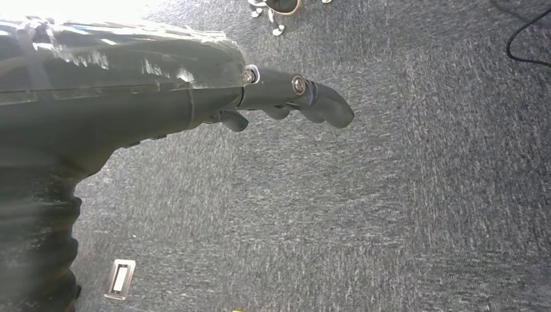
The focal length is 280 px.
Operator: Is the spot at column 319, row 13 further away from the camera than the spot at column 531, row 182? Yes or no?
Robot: yes
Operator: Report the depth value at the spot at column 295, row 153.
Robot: 90.5 centimetres
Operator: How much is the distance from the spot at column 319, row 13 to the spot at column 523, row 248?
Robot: 98.0 centimetres
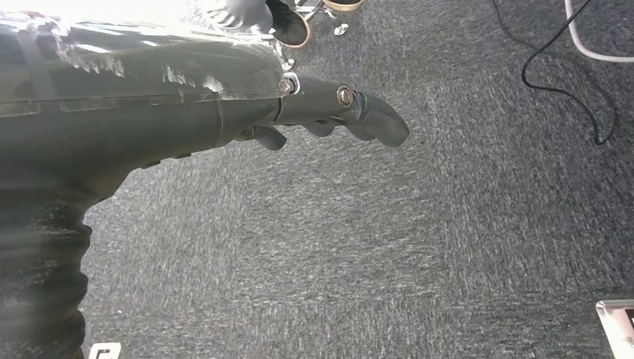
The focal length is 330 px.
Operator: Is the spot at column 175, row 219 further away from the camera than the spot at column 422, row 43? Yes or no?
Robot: yes
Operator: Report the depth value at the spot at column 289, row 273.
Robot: 85.5 centimetres
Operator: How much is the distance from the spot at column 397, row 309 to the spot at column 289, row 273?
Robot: 29.6 centimetres
